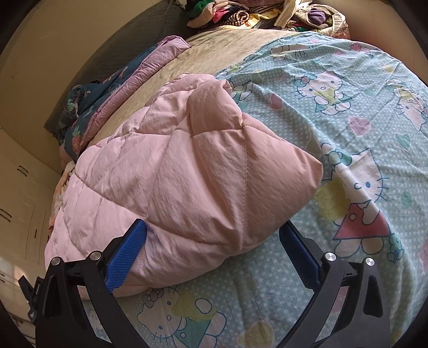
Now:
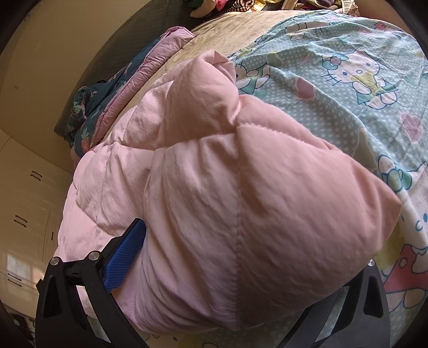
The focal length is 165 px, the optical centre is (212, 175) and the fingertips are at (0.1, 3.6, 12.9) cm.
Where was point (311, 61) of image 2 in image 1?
[285, 80]
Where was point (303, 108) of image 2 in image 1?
[273, 116]
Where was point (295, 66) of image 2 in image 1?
[273, 84]
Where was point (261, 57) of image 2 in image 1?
[246, 75]
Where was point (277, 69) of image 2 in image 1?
[258, 86]
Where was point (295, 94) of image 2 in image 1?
[269, 105]
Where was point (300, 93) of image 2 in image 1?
[272, 105]
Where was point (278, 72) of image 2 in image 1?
[258, 89]
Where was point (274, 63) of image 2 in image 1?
[256, 81]
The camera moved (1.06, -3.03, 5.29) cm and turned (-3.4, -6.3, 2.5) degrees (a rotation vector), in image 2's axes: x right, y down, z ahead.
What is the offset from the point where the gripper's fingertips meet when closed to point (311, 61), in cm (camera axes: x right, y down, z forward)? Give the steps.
Match in image 1: (285, 80)
Lens distortion: too large to triangulate
Depth by eye ≈ 14.2 cm
Right of the camera ≈ 12.5 cm
Down from the camera ≈ -14.4 cm
From the fingertips = (right, down, depth) − fingertips = (12.5, -14.4, 14.2) − (0.1, 3.6, 12.9) = (12.4, -18.0, 1.3) cm
If I closed now, would that point be between the fingertips? no
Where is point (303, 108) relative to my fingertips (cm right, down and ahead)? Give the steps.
Match in image 1: (273, 116)
Lens distortion: too large to triangulate
Depth by eye ≈ 13.5 cm
Right of the camera ≈ 8.9 cm
Down from the camera ≈ -6.6 cm
From the fingertips = (right, down, depth) − fingertips = (8.9, -6.6, 13.5) − (0.1, 3.6, 12.9) = (8.8, -10.2, 0.6) cm
If I closed now, would that point be between the fingertips? no
